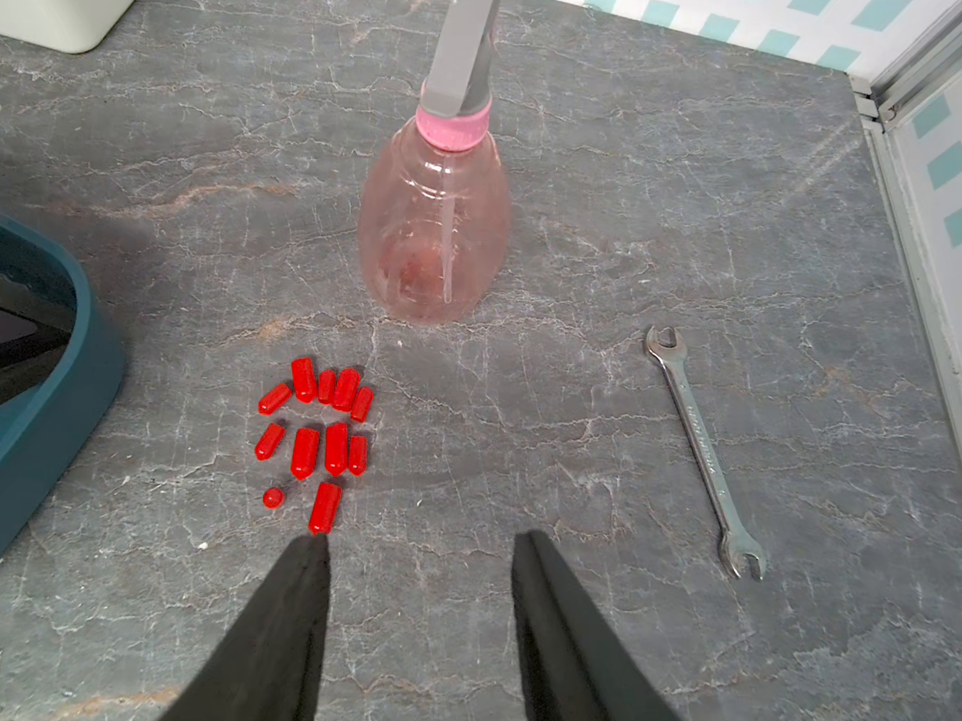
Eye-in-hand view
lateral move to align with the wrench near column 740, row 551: 6.7 inches to the right.
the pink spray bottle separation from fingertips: 6.2 inches.
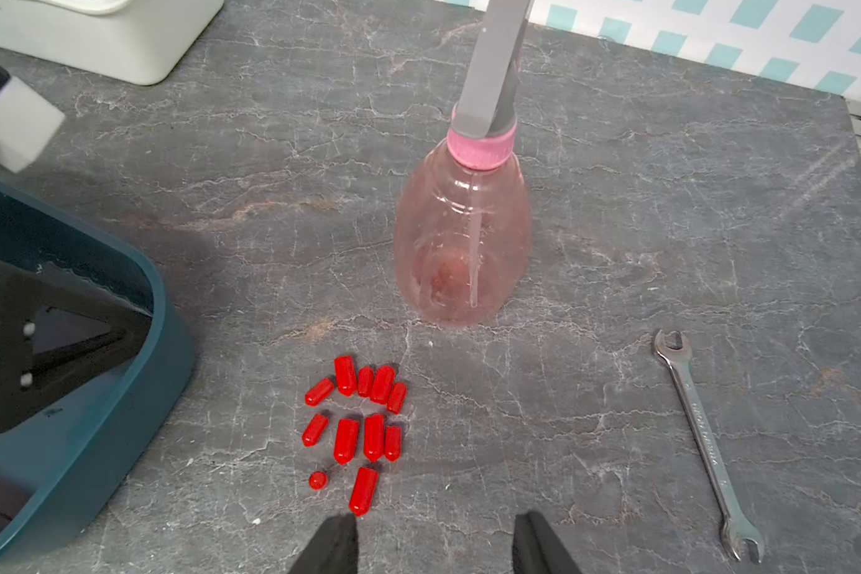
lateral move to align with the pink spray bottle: 0.5 inches to the right.
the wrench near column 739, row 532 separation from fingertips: 9.7 inches.
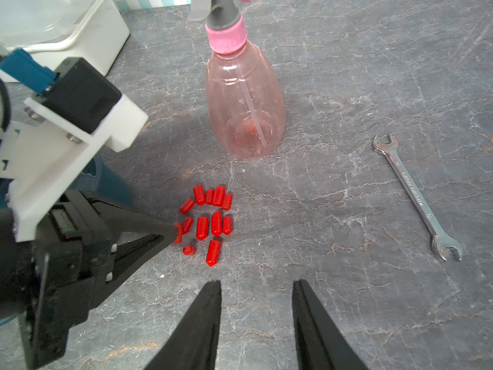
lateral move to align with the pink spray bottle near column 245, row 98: 0.5 inches to the left.
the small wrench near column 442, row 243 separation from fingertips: 7.8 inches.
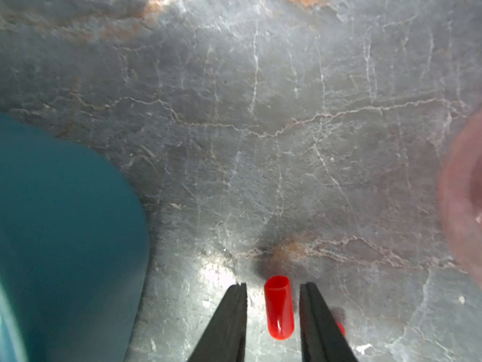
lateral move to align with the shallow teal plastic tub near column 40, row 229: 2.1 inches to the left.
